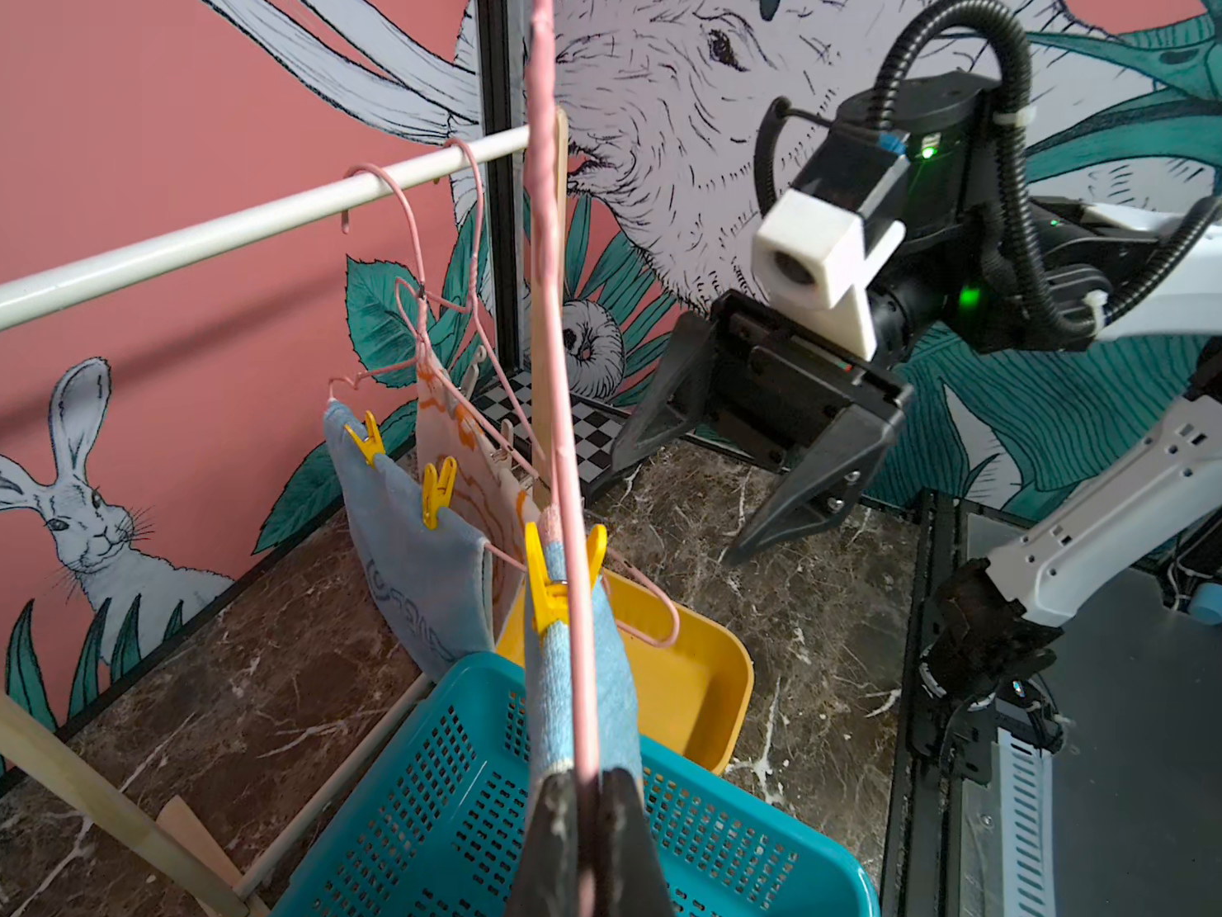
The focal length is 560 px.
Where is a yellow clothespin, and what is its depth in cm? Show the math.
Pixel: (439, 483)
Opposite edges: (429, 529), (442, 464)
Size in pixels = √((442 - 429)² + (529 - 464)²) = 66 px
Actual size ≈ 5.1 cm
Distance from the camera = focal length × actual size / size in pixels = 560 × 5.1 / 66 = 43.3 cm
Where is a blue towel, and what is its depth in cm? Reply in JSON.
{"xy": [428, 569], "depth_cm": 46.7}
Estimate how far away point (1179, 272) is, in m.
0.28
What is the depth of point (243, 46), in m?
0.53
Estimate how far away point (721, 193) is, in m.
0.76
